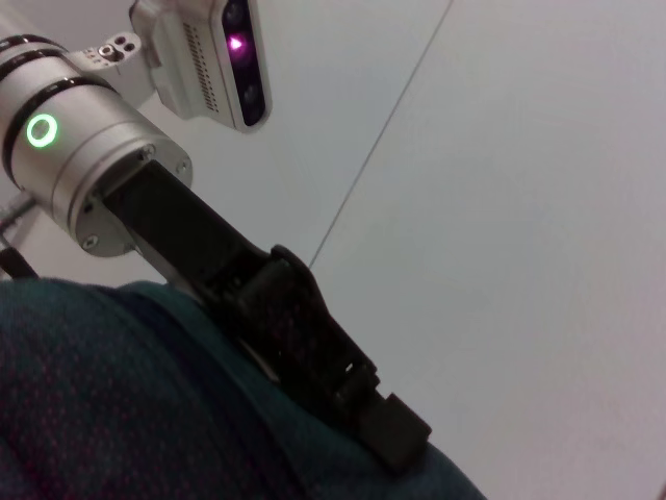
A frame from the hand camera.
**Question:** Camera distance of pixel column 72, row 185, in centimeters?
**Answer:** 23.3 cm

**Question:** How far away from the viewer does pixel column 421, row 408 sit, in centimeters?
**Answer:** 46.1 cm

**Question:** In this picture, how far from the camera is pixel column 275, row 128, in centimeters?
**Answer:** 69.2 cm

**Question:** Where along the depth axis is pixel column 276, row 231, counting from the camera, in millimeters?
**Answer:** 634 mm

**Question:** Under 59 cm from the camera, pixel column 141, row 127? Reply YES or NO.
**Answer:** YES

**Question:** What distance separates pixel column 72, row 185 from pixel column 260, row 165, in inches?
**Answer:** 18.2 in

